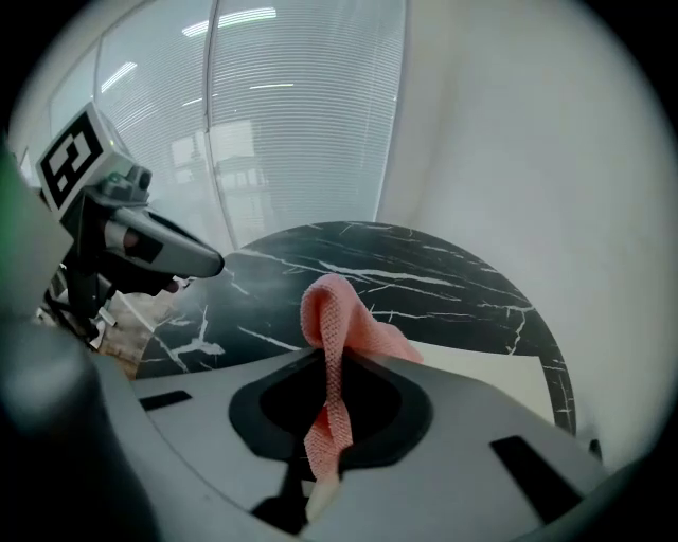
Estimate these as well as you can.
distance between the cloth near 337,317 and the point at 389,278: 22.0 cm
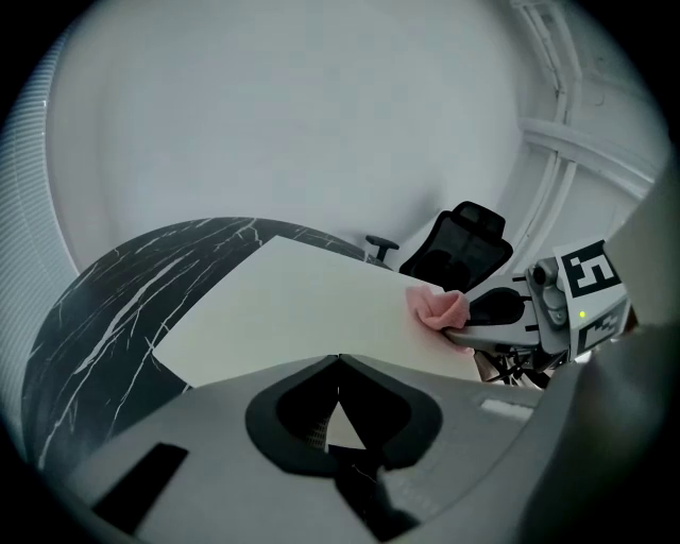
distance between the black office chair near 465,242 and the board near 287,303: 110.3 cm
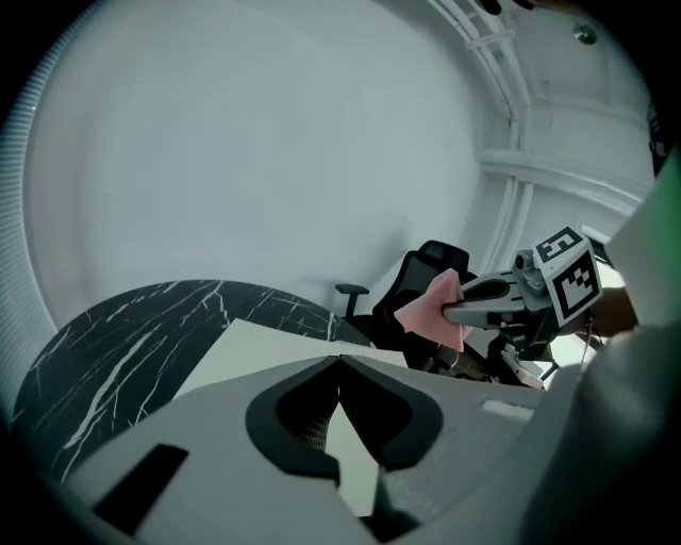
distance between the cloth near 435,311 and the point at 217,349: 31.6 cm
